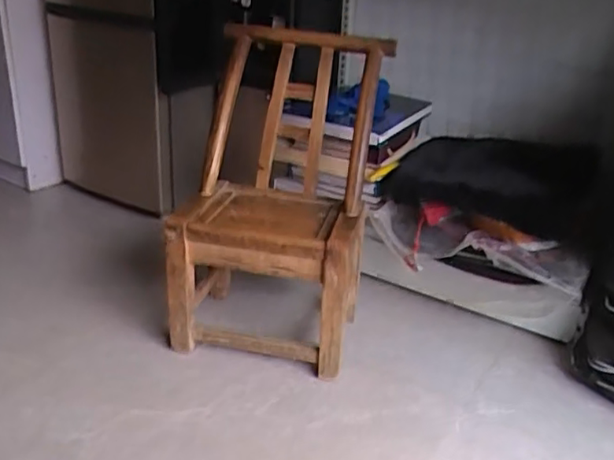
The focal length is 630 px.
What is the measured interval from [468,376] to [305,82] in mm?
738

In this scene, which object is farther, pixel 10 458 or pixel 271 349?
pixel 271 349

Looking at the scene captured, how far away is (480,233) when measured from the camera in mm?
1465

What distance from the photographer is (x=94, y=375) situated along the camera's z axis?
1.396m

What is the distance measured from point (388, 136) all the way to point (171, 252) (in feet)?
1.874

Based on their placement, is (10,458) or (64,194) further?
(64,194)

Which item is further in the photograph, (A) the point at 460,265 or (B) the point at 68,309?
(B) the point at 68,309

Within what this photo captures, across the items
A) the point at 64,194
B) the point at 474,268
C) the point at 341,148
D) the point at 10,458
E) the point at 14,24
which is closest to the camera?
the point at 10,458

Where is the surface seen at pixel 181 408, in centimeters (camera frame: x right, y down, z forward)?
(-25.4, 36.1, 126.8)

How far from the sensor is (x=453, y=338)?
1.498 meters

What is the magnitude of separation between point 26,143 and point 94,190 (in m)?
0.264

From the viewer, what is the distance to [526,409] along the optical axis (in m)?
1.274

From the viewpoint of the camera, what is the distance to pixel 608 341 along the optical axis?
1.291 metres

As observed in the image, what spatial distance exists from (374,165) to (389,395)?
0.555 meters

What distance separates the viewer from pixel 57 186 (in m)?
2.220

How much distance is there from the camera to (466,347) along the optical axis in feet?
4.795

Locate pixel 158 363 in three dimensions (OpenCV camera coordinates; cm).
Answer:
(-33.3, 29.9, 140.5)

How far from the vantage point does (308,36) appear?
1.246 m

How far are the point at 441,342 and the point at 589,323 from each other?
1.095 feet

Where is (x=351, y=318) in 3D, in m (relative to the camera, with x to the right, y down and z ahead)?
(0.104, 0.206, 1.459)

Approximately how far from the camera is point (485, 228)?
4.790 feet

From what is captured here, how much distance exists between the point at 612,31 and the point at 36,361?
4.817ft

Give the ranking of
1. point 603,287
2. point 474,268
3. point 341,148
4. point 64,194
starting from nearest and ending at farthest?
1. point 603,287
2. point 474,268
3. point 341,148
4. point 64,194
